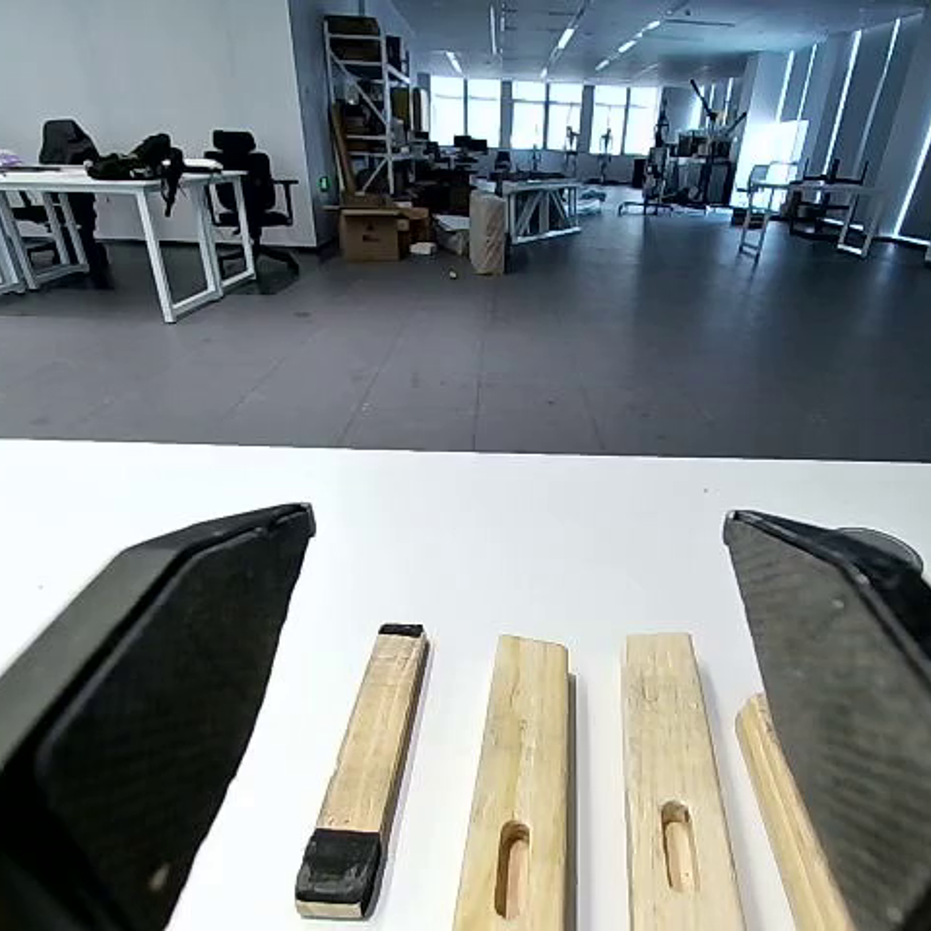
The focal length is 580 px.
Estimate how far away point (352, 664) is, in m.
0.296
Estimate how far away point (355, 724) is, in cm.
25.2
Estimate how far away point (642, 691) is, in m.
0.265
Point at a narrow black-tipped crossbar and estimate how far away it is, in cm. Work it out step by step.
Pixel: (363, 778)
Endpoints: (336, 765), (402, 781)
Apparent size = √((402 − 336)² + (781 − 765)²) = 68 px
Real size ≈ 2.7 cm
Depth = focal length × real size ÷ apparent size = 580 × 2.7 ÷ 68 = 23.0 cm
